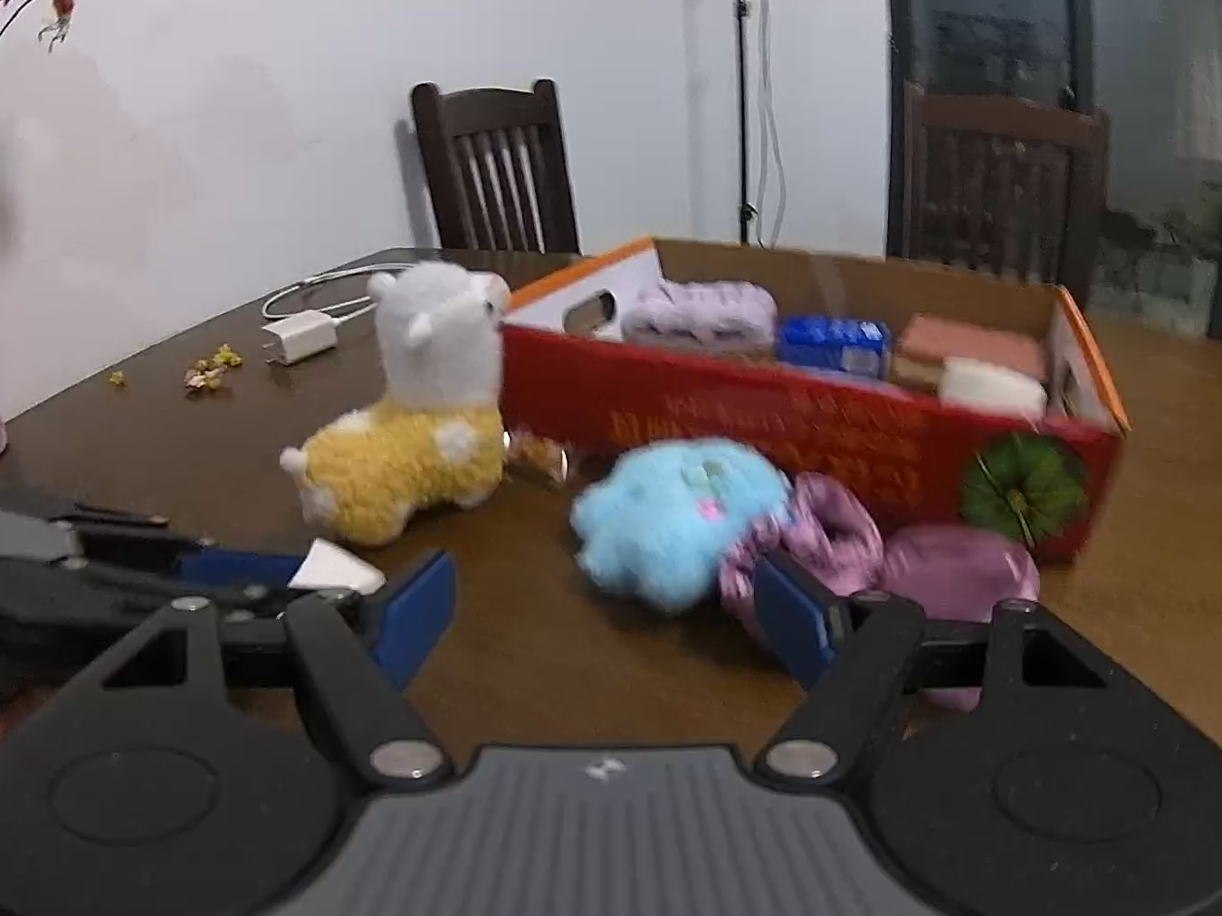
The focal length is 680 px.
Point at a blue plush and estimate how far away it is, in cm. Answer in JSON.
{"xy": [658, 528], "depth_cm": 24.8}
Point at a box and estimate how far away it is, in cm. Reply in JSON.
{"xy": [920, 459], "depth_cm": 26.2}
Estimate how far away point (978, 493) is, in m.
0.255
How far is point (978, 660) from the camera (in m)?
0.082
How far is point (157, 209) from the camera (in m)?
0.596
